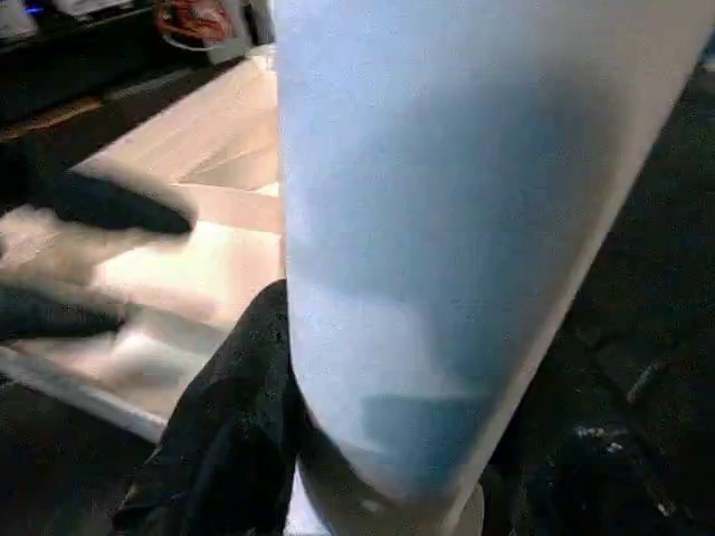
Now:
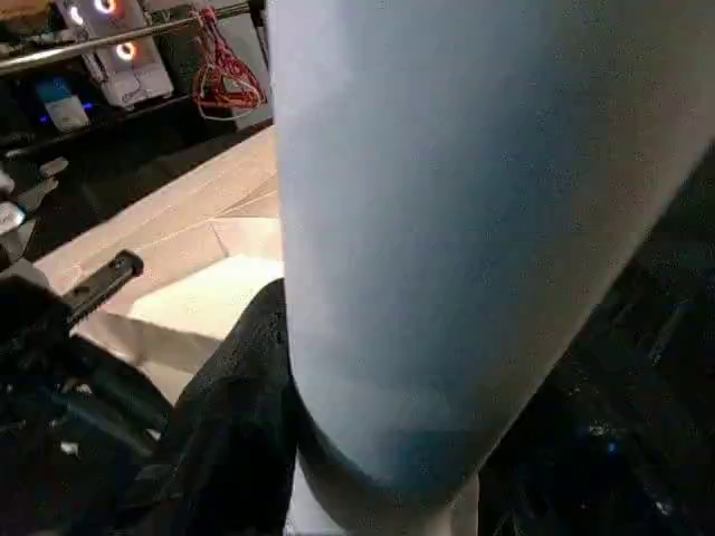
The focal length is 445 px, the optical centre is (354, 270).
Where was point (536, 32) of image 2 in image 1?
out of view
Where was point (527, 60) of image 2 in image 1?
out of view
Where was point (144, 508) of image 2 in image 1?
on the gripper
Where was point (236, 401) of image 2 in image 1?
on the gripper
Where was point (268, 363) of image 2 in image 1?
on the gripper
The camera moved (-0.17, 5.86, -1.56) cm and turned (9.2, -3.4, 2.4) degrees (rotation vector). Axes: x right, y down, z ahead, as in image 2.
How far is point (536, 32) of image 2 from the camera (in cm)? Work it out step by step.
Match in image 1: out of view, so can't triangulate
Estimated depth: about 3.6 cm
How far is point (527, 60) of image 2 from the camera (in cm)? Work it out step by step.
Match in image 1: out of view, so can't triangulate
Estimated depth: about 3.7 cm
